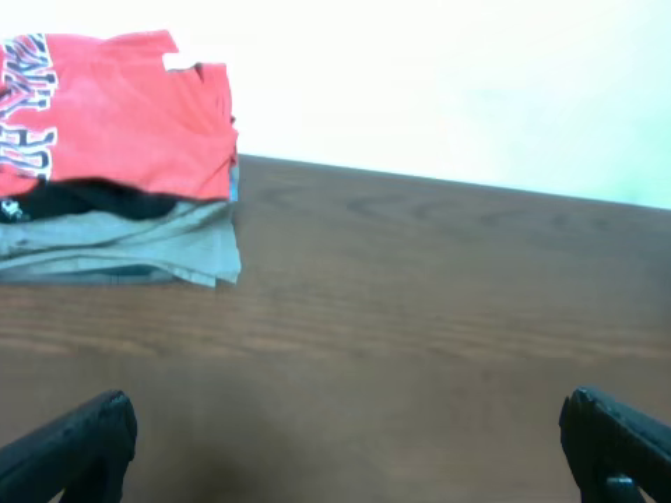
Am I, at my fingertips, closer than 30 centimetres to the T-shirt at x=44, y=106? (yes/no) No
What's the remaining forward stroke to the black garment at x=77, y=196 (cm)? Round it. Approx. 28 centimetres
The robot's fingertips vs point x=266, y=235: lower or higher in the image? Lower
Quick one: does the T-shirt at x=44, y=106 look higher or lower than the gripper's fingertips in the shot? Higher
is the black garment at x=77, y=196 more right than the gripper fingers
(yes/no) No
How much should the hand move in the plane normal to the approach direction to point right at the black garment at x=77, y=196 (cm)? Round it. 23 centimetres to the left; 5 centimetres down
